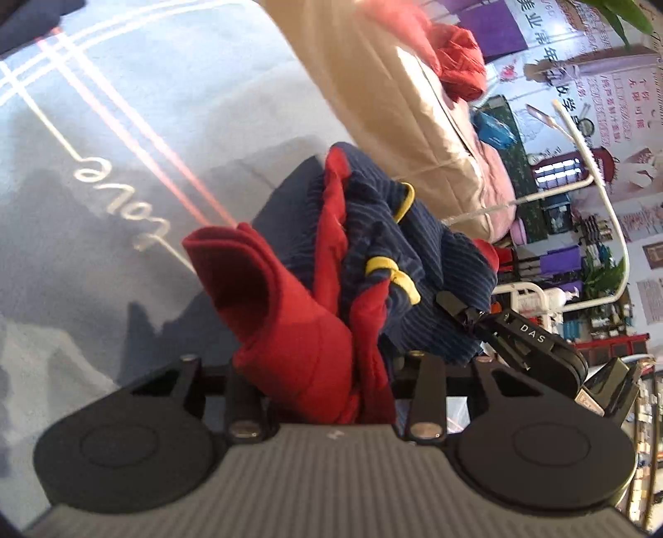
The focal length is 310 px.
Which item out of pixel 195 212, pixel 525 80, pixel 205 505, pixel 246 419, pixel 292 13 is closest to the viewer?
pixel 205 505

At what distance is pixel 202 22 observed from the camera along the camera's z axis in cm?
18.9

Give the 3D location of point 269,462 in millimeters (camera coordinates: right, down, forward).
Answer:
(-14, 39, 52)

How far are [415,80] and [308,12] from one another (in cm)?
39.3

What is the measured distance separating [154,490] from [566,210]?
4505mm

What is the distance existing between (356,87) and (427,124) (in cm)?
24.4

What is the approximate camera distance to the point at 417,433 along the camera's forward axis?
2.40 inches

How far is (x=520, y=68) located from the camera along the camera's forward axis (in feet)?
7.316

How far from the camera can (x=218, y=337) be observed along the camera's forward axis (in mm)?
210

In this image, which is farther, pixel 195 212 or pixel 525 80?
pixel 525 80

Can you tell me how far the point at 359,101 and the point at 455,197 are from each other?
472mm

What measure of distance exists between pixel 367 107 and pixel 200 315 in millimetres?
879

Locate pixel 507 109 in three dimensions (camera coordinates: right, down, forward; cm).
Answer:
(181.4, -168.3, 261.1)

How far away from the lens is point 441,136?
2.832ft

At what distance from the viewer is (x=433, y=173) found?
0.977 m

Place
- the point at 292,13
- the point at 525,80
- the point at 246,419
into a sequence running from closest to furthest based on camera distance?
the point at 246,419 → the point at 292,13 → the point at 525,80

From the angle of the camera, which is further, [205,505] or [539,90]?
[539,90]

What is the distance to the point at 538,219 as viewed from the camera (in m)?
3.364

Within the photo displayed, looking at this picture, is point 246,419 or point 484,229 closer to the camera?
point 246,419

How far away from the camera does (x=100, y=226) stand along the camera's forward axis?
15.2cm

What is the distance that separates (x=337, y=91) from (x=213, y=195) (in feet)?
2.691

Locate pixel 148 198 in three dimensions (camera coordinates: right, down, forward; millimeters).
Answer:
(-131, -47, 181)

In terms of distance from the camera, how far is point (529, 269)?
2633mm
